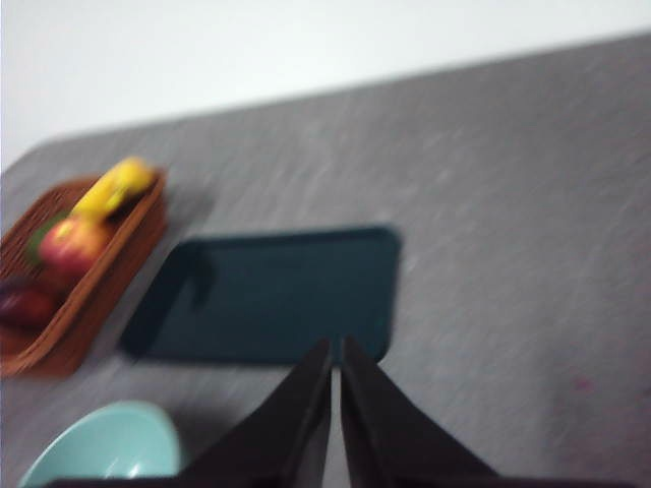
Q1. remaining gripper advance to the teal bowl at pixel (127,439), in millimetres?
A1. About 162 mm along the axis.

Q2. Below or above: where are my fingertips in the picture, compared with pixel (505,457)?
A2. The fingertips appear above pixel (505,457) in the picture.

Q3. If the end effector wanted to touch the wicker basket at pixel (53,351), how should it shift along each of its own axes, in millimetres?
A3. The gripper should go 251 mm left, 168 mm down and 245 mm forward.

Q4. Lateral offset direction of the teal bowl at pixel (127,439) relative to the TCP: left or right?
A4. Left, that's it.

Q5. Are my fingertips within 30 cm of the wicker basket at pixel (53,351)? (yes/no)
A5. No

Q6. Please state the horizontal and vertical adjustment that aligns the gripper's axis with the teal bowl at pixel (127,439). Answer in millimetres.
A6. The sideways and vertical offset from the gripper's axis to the teal bowl at pixel (127,439) is 153 mm left and 188 mm down.

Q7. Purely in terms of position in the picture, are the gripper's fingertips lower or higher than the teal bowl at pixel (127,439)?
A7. In the picture, the gripper's fingertips appear higher than the teal bowl at pixel (127,439).

